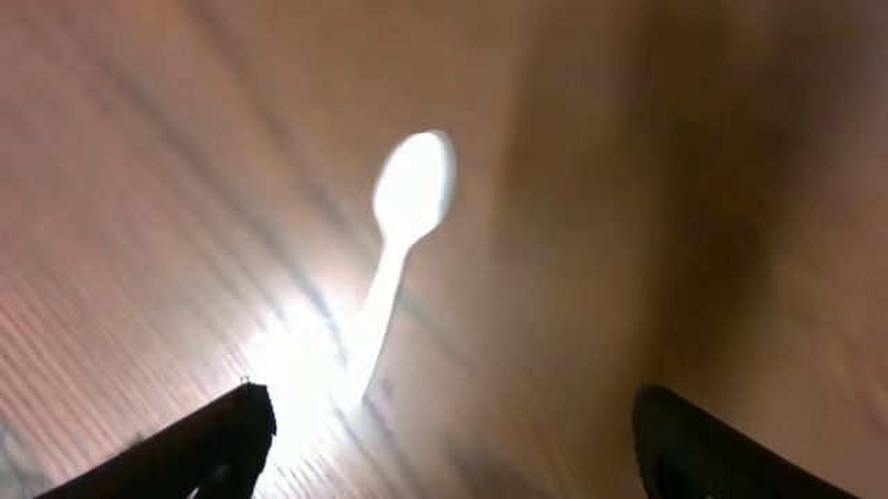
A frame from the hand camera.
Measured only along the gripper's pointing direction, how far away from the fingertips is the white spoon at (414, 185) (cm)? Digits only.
18.2
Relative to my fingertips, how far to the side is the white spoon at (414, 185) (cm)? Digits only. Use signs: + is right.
-1.9
